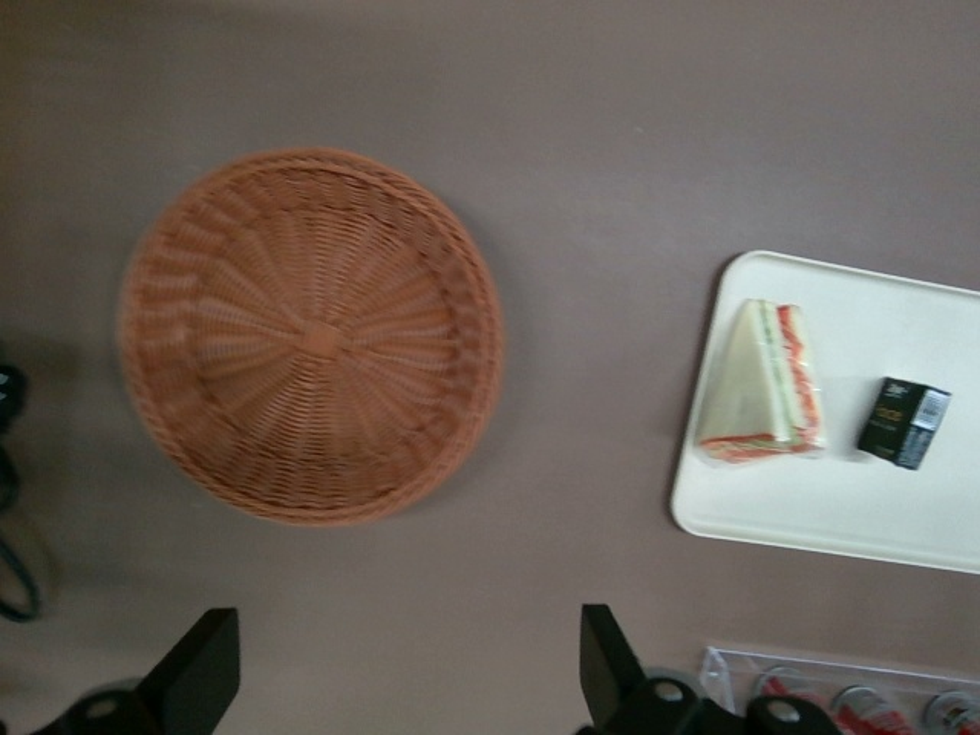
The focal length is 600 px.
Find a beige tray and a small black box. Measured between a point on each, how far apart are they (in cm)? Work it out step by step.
Beige tray: at (858, 506), depth ≈ 56.9 cm
Small black box: at (904, 423), depth ≈ 51.1 cm
Gap across the image ≈ 8.5 cm
Depth gap = 56.9 - 51.1 = 5.8 cm
Distance = √(gap across the image² + depth gap²) = √(8.5² + 5.8²) = 10.3 cm
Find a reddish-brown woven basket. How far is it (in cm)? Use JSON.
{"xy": [311, 333], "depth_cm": 49.6}
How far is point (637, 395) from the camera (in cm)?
53.7
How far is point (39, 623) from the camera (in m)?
0.534
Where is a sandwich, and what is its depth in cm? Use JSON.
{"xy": [760, 392], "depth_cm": 47.3}
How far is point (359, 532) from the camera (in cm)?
54.0
